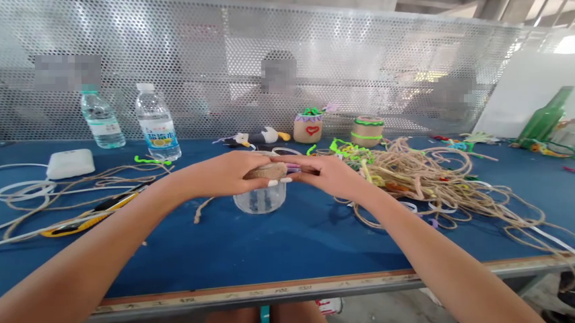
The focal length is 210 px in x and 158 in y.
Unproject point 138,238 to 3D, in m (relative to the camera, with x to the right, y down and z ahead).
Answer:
(-0.144, 0.098, 0.218)

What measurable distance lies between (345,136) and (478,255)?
25.39 inches

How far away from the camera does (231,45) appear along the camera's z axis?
0.927 meters

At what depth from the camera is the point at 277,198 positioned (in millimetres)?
334

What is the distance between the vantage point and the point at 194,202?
38.7 cm

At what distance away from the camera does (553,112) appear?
2.185 feet

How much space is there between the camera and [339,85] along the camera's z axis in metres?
1.054

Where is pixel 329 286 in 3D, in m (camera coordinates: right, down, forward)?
(0.048, 0.185, 0.249)

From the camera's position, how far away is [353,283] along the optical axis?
9.83 inches

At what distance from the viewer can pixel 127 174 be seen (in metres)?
0.484

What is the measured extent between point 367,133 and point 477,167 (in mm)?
363

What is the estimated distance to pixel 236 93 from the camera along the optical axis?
989mm

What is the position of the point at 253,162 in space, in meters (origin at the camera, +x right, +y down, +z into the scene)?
(-0.041, 0.001, 0.266)

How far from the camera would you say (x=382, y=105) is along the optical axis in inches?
42.63
